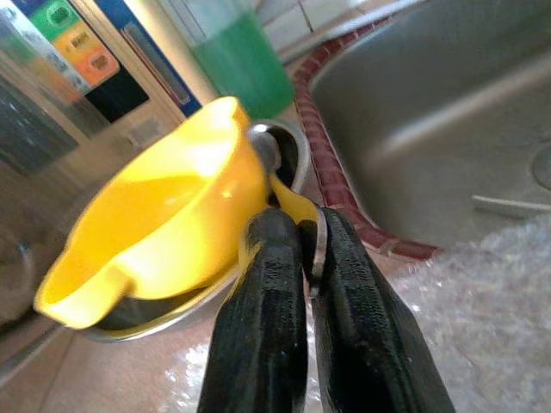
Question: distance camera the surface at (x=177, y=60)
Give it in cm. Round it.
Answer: 27 cm

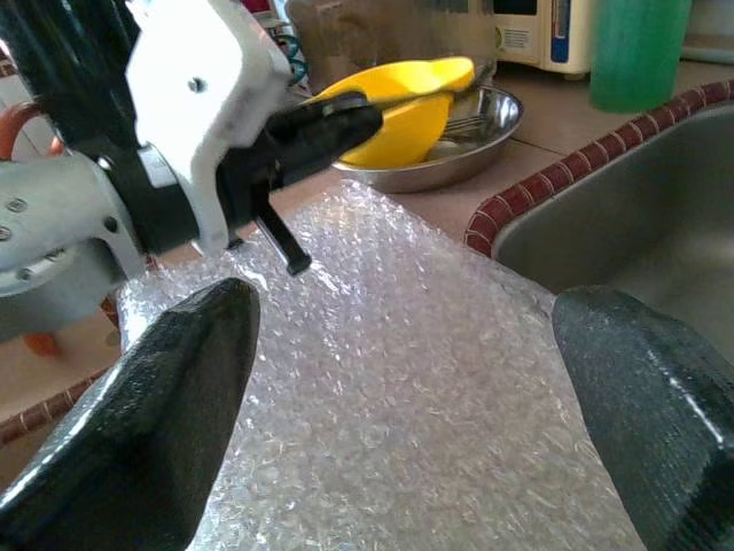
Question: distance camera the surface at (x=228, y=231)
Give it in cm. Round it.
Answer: 20 cm

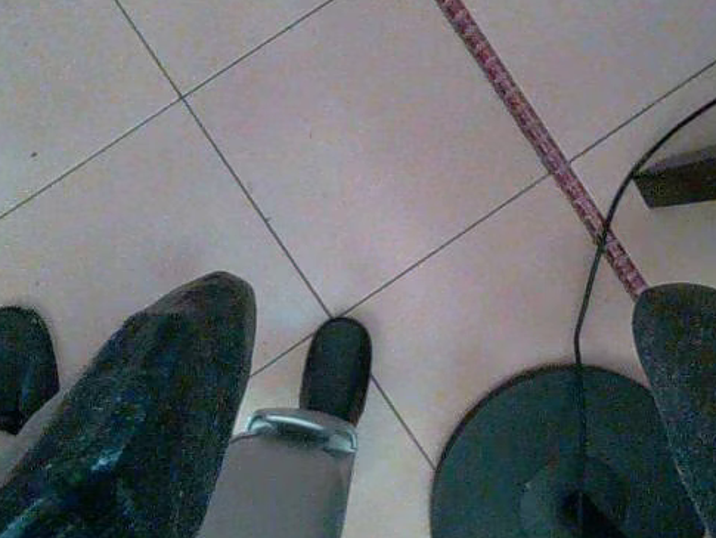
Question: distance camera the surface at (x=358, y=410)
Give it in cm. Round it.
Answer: 65 cm

